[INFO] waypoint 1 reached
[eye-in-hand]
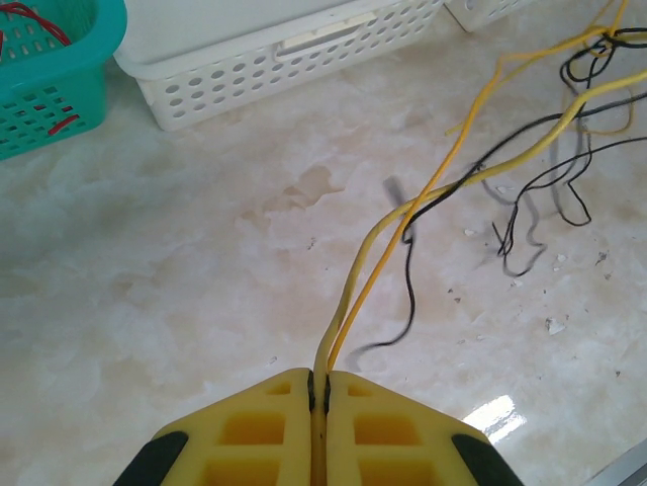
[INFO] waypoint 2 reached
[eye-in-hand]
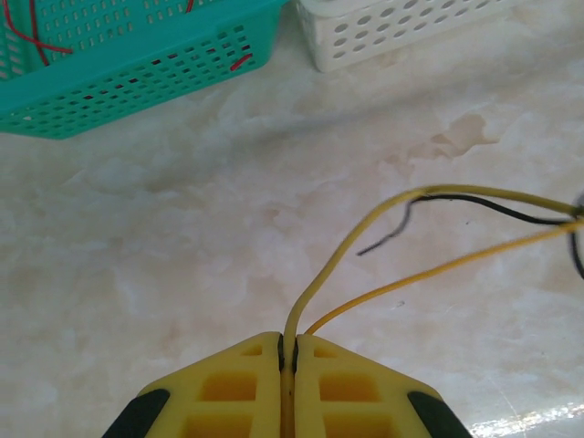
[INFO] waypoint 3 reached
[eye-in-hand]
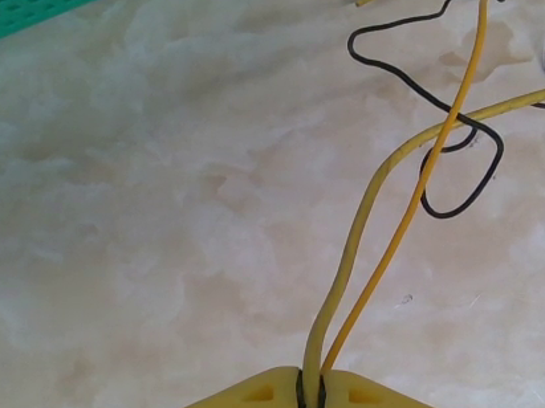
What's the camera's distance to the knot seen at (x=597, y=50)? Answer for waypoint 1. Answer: 387 millimetres.
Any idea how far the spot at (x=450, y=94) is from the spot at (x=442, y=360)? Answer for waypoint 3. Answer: 129 millimetres.
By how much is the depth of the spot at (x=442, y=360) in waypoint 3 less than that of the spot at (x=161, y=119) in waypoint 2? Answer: 47 millimetres.
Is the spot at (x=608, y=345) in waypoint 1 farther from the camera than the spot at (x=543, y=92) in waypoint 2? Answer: Yes.
